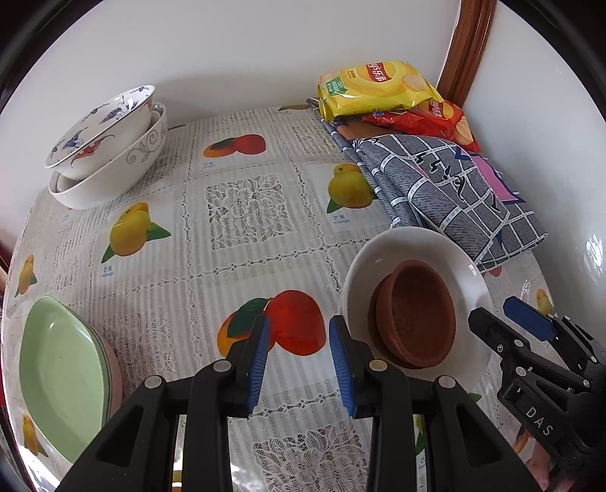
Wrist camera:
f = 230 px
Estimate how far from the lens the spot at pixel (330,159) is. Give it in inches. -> 10.7 in
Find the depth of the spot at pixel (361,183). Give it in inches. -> 9.8 in
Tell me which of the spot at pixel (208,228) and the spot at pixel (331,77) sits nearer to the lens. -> the spot at pixel (208,228)
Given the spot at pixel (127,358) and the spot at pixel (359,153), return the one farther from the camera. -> the spot at pixel (359,153)
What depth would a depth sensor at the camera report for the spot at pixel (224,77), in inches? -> 10.9 in
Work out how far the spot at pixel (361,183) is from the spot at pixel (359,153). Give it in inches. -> 1.5 in
